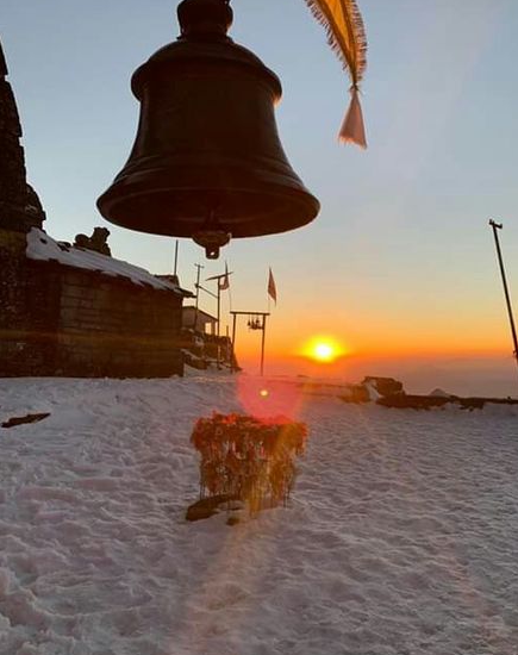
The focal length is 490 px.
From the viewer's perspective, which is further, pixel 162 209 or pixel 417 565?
pixel 417 565

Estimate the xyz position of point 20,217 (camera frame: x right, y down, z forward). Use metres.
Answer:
(-5.92, -2.74, 12.21)

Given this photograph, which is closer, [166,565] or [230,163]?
[230,163]

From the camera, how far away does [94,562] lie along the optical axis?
3.90m

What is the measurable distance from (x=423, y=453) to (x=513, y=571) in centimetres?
518

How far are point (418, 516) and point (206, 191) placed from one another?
4.31m

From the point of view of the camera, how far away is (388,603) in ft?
11.0

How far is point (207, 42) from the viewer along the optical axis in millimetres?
2422

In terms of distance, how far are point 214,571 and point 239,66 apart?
11.5ft

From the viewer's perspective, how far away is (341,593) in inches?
137

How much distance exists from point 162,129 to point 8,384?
10134 mm

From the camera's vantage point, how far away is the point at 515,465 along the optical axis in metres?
8.18

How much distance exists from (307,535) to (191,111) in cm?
385

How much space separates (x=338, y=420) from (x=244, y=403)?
2.79m

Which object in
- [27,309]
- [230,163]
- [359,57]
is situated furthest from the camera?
[27,309]

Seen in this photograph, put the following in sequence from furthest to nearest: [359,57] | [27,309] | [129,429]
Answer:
1. [27,309]
2. [129,429]
3. [359,57]

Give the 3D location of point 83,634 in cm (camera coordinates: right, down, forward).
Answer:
(-103, 181, 292)

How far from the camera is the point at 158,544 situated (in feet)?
14.0

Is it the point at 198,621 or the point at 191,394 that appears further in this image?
the point at 191,394

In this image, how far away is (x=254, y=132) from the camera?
8.01 feet

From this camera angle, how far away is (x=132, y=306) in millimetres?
15924

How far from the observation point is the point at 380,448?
364 inches

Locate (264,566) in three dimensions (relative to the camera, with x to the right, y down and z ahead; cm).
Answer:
(5, 191, 395)
